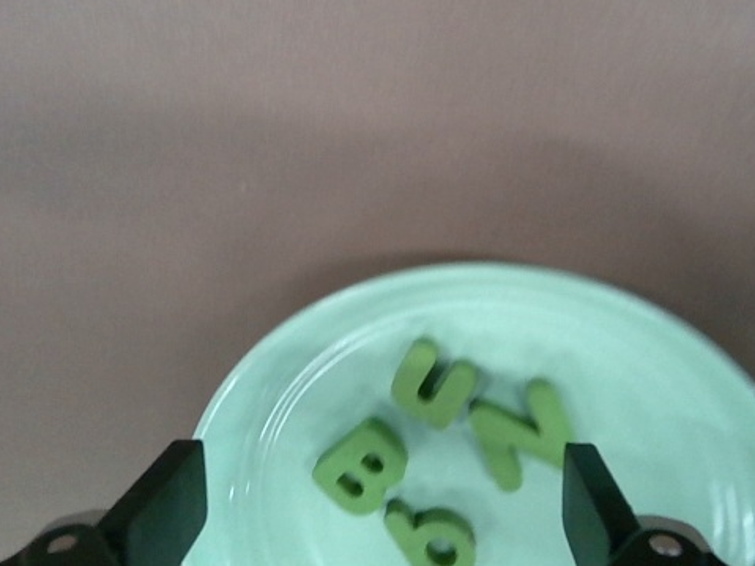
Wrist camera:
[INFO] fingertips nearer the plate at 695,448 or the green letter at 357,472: green letter
